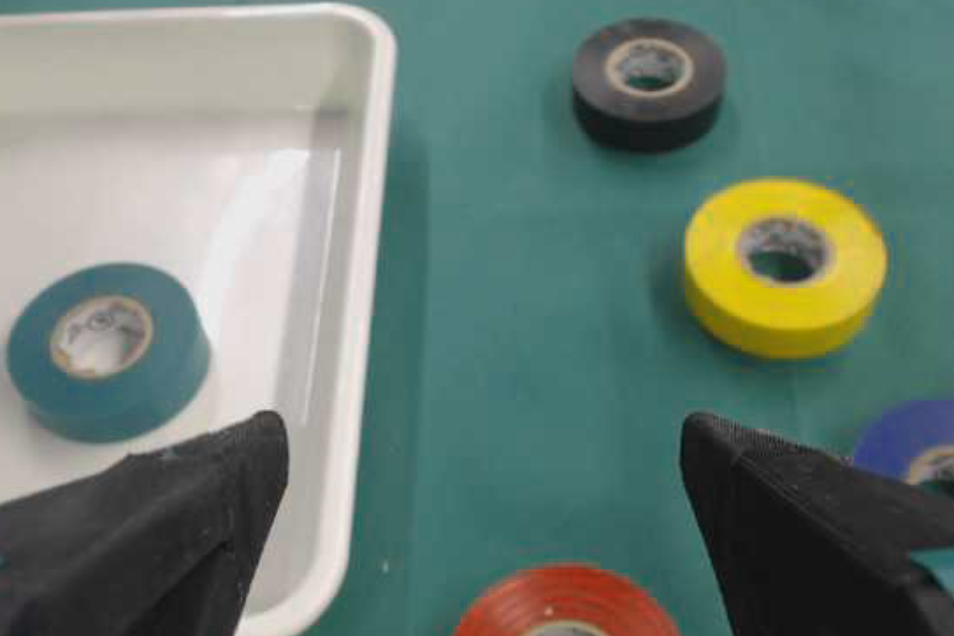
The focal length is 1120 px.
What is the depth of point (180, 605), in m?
0.14
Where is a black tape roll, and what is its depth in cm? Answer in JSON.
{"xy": [650, 76], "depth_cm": 50.5}
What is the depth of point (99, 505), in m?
0.12
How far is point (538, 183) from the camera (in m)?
0.48
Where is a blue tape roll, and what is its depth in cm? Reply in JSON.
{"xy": [108, 352], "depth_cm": 43.1}
